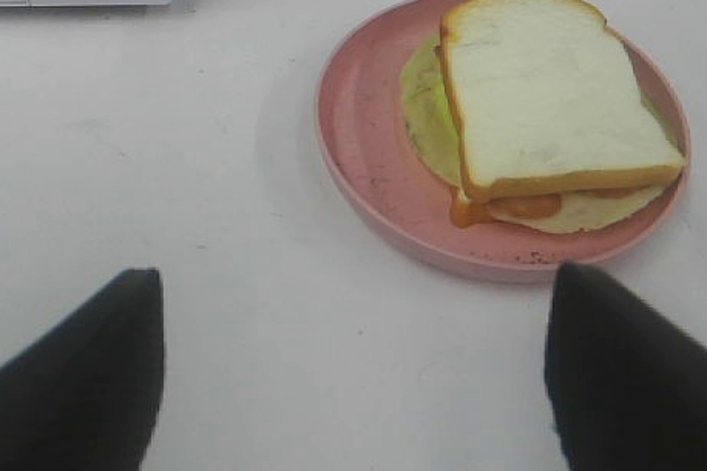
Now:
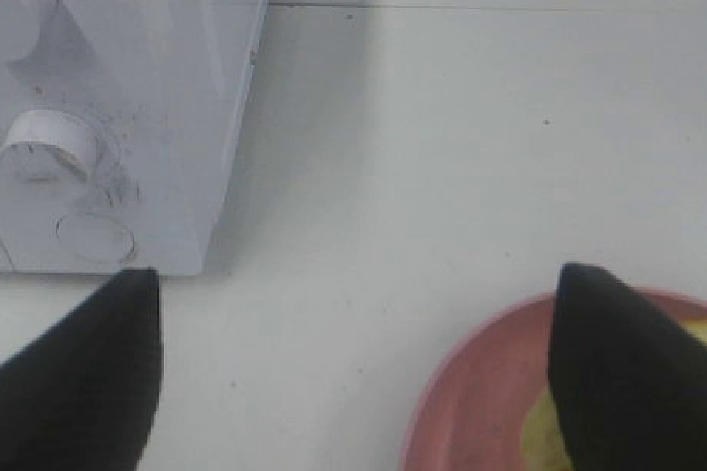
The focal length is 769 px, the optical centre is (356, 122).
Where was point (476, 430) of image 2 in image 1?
[372, 84]
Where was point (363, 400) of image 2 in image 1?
[295, 76]
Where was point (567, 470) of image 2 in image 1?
[429, 88]
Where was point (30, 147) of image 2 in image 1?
out of view
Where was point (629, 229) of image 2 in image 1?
out of view
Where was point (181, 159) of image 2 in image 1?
out of view
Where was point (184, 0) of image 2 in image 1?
out of view
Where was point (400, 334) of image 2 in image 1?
[321, 40]
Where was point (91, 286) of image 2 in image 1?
[89, 22]
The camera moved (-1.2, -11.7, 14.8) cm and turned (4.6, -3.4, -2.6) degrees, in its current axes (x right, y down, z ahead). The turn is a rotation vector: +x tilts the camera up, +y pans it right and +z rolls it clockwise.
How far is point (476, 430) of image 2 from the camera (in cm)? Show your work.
Match in image 1: (372, 84)
Lens distortion: small
Corrected for the turn = (372, 84) rotated by (-4.6, 3.4, 2.6) degrees = (418, 148)
Shift in y = 148 − 430 = -282 px
Pixels from centre = 148 − 122 = 26 px
Depth = (focal length × move down − pixels from centre × move ahead) / shift = (769 × (-11.7) − 26 × 14.8) / (-282) = (-8997.3 − 384.8) / (-282) = -9382.1 / (-282) = 33.3 cm
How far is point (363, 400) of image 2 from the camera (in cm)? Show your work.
Match in image 1: (295, 76)
Lens distortion: small
Corrected for the turn = (295, 76) rotated by (-4.6, 3.4, 2.6) degrees = (342, 136)
Shift in y = 136 − 400 = -264 px
Pixels from centre = 136 − 122 = 14 px
Depth = (focal length × move down − pixels from centre × move ahead) / shift = (769 × (-11.7) − 14 × 14.8) / (-264) = (-8997.3 − 207.2) / (-264) = -9204.5 / (-264) = 34.9 cm
